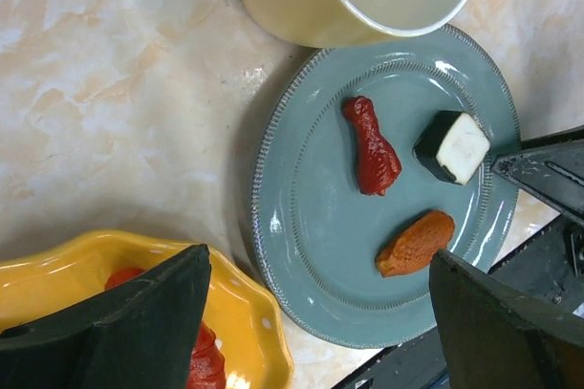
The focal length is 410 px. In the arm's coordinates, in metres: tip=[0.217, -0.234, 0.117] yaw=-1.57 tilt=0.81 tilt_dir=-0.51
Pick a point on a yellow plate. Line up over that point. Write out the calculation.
Yellow plate: pixel (23, 289)
Where the gripper would land: (231, 209)
Offset right in the image ≈ -0.102 m
Offset up in the image ≈ -0.026 m
Image right, in the arm's axes = (cos(yaw), sin(yaw)) = (cos(-1.57), sin(-1.57)) = (0.001, -1.000)
Image up, in the arm's axes = (-sin(yaw), cos(yaw)) = (1.000, 0.001)
Move = offset right * image right + offset up * image up = -0.102 * (0.001, -1.000) + (-0.026) * (1.000, 0.001) = (-0.026, 0.102) m
Target = tip + move = (0.217, -0.234) + (-0.026, 0.102) = (0.191, -0.132) m
Length of the move = sqrt((-0.026)^2 + 0.102^2) = 0.105 m
Lined up before moving (within 0.02 m)? 0.105 >= 0.02, so no
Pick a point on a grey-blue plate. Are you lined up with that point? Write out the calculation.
Grey-blue plate: pixel (324, 226)
Where the gripper would land: (231, 209)
Offset right in the image ≈ 0.062 m
Offset up in the image ≈ -0.017 m
Image right, in the arm's axes = (cos(yaw), sin(yaw)) = (cos(-1.57), sin(-1.57)) = (0.001, -1.000)
Image up, in the arm's axes = (-sin(yaw), cos(yaw)) = (1.000, 0.001)
Move = offset right * image right + offset up * image up = 0.062 * (0.001, -1.000) + (-0.017) * (1.000, 0.001) = (-0.017, -0.062) m
Target = tip + move = (0.217, -0.234) + (-0.017, -0.062) = (0.200, -0.296) m
Length of the move = sqrt((-0.017)^2 + (-0.062)^2) = 0.064 m
Lined up (within 0.02 m)? 0.064 >= 0.02, so no
